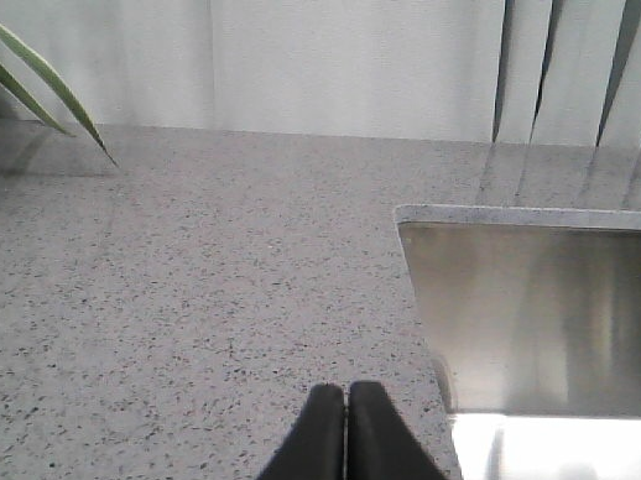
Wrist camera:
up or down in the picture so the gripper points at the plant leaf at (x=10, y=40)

up

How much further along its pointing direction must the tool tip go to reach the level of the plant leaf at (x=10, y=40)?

~33.7 cm

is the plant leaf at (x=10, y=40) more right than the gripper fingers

no

